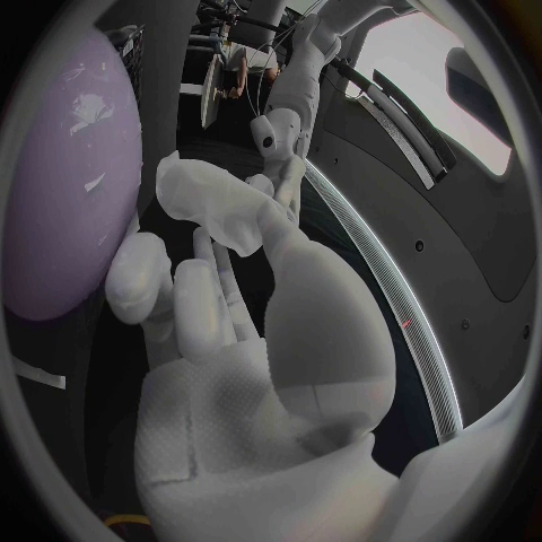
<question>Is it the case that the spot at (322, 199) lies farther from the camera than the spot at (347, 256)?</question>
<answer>Yes</answer>
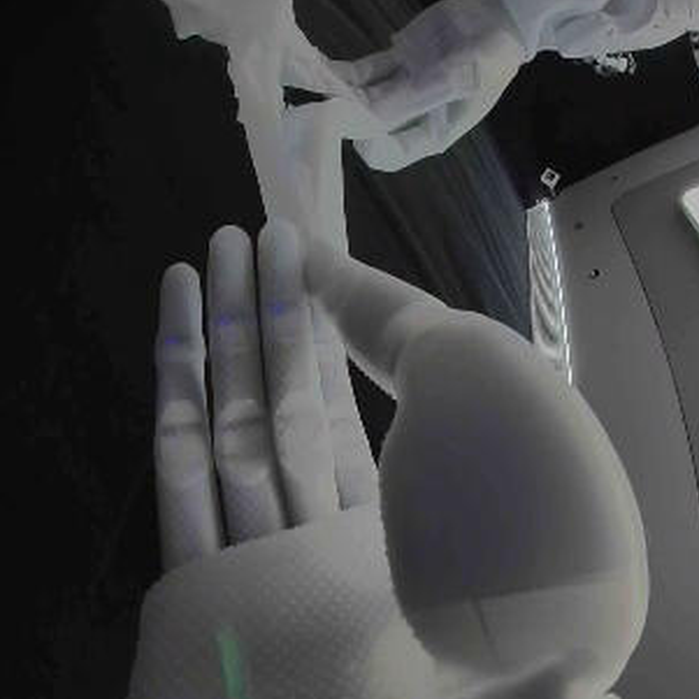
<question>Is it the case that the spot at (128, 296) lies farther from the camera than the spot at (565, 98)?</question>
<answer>No</answer>
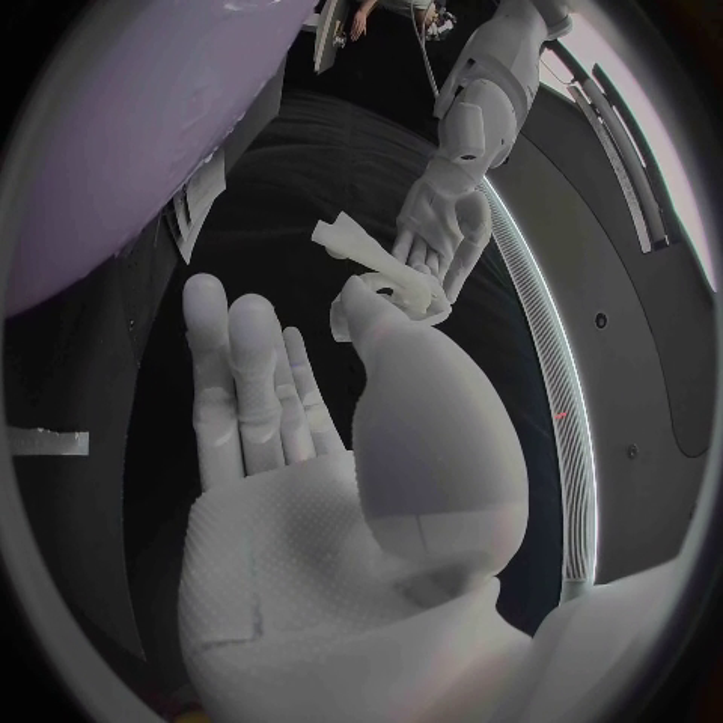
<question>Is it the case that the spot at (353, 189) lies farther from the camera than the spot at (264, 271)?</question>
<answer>Yes</answer>
